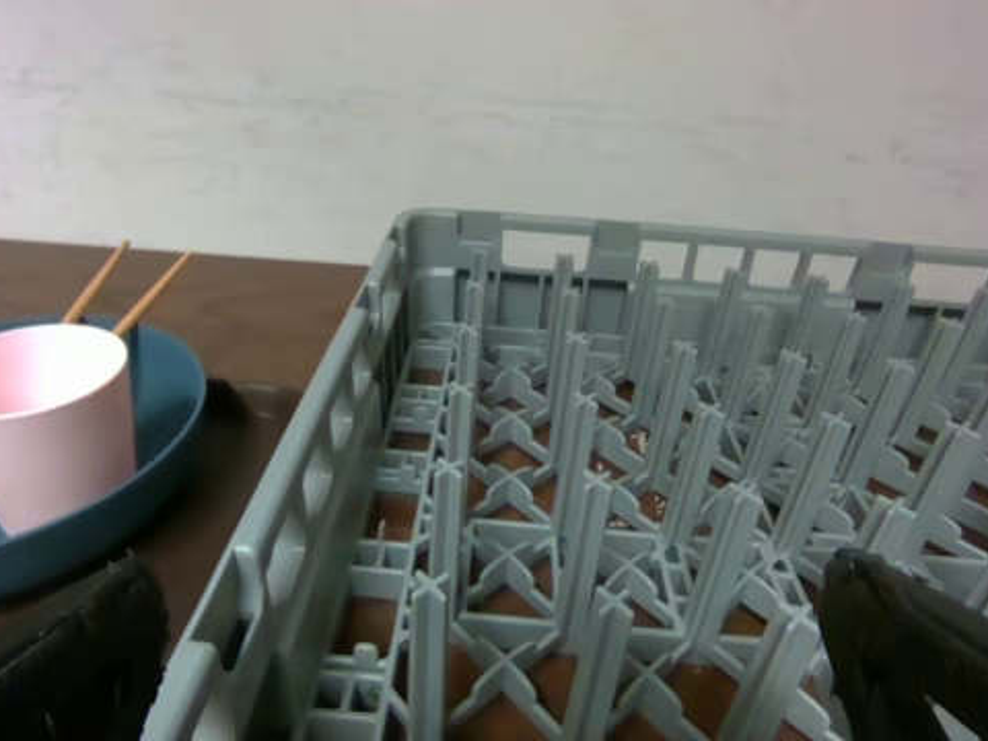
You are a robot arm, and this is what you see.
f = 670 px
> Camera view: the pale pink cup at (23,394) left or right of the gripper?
Left, judging by the image.
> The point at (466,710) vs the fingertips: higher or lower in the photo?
In the photo, the point at (466,710) appears lower than the fingertips.
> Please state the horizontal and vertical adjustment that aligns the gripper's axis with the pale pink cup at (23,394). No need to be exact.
It's 21 cm left and 7 cm down.
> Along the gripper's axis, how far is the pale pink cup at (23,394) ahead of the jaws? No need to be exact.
I'd say 20 cm.
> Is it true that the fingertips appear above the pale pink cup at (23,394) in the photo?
No.
